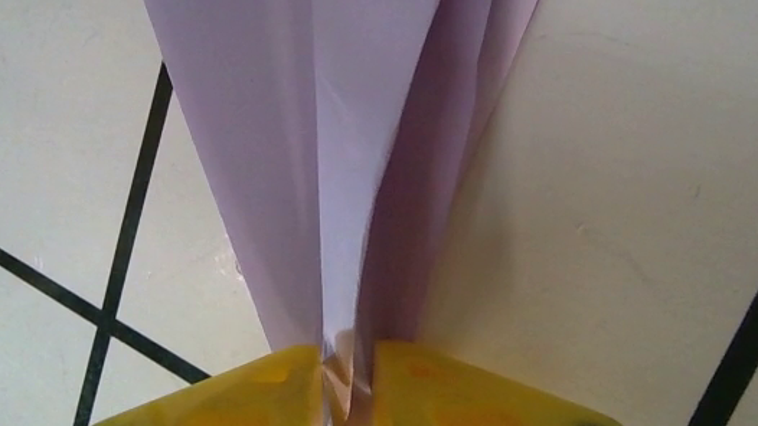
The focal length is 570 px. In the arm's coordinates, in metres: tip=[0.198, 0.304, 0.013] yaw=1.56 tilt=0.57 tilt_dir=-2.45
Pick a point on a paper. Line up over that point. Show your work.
Paper: pixel (307, 29)
Where the gripper would land: (346, 374)
Error right in the image ≈ -0.006 m
Error up in the image ≈ 0.057 m
Image right, in the arm's axes = (cos(yaw), sin(yaw)) = (cos(1.56), sin(1.56)) = (0.011, 1.000)
Image up, in the arm's axes = (-sin(yaw), cos(yaw)) = (-1.000, 0.011)
Move = error right · image right + error up · image up = -0.006 · (0.011, 1.000) + 0.057 · (-1.000, 0.011) = (-0.057, -0.005) m
New position = tip + move = (0.198, 0.304) + (-0.057, -0.005) = (0.141, 0.299) m
Distance to move = √((-0.057)² + (-0.005)²) = 0.057 m
Lined up already (within 0.02 m)? 0.057 ≥ 0.02, so no
